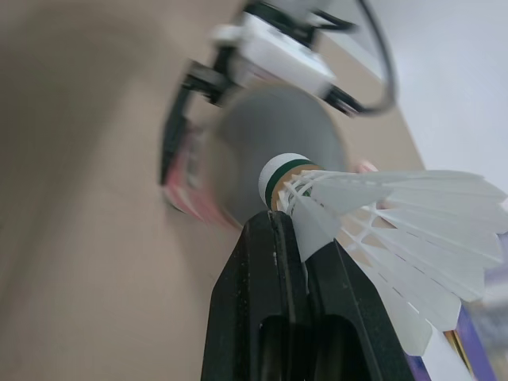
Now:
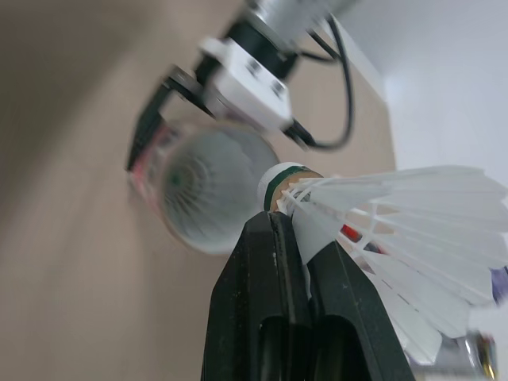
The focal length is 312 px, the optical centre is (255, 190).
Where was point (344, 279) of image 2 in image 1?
on the gripper
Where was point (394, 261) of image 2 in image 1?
moved
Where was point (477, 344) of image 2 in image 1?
out of view
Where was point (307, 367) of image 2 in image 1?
on the gripper
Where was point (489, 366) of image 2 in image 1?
out of view
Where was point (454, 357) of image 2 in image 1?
out of view
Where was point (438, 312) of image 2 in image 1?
moved
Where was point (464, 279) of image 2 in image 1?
moved
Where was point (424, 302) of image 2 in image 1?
moved
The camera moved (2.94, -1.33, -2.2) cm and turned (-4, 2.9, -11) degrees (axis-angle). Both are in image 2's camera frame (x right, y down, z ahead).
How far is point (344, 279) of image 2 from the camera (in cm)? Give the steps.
In image 1: it moves with the camera, so can't triangulate
Depth by eye ≈ 6.3 cm
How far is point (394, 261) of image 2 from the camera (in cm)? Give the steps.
In image 1: it moved, so can't triangulate
Depth by eye ≈ 9.6 cm
